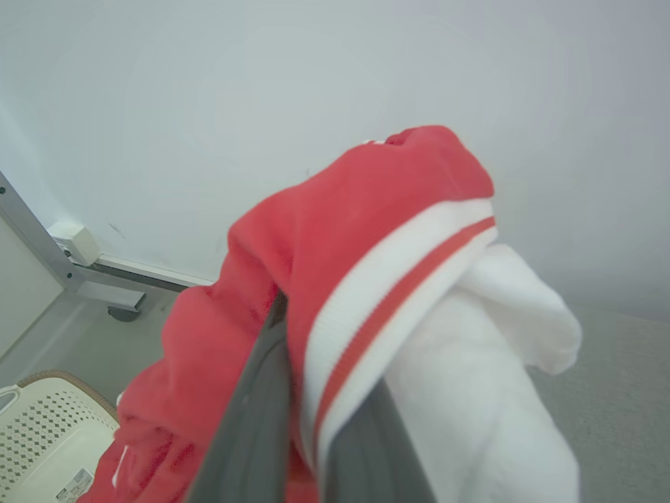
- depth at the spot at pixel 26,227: 58.1 centimeters.
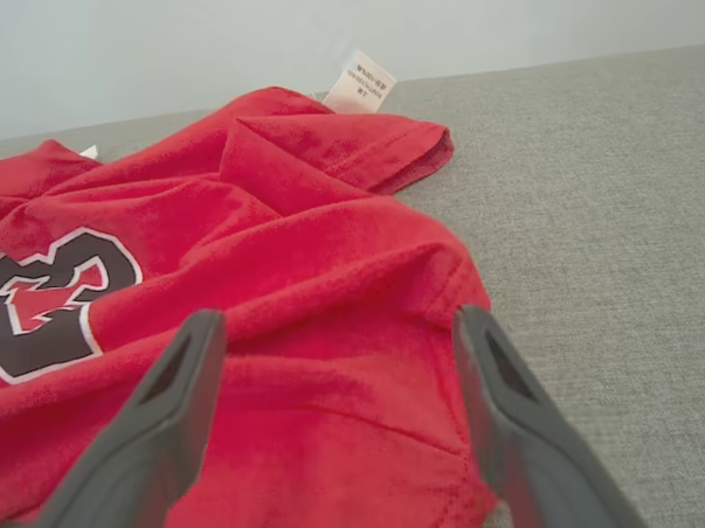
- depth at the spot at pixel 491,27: 57.3 centimeters.
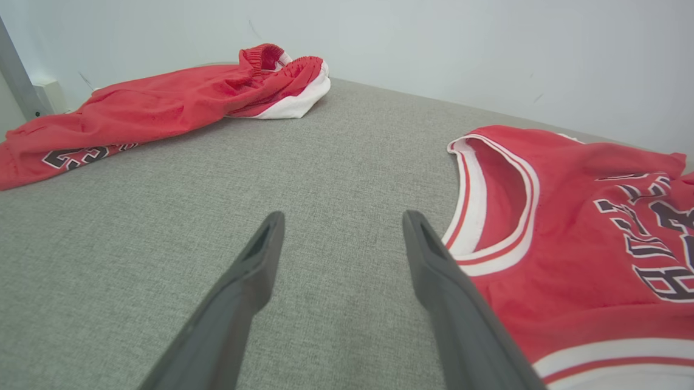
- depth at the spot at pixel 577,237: 20.4 centimeters.
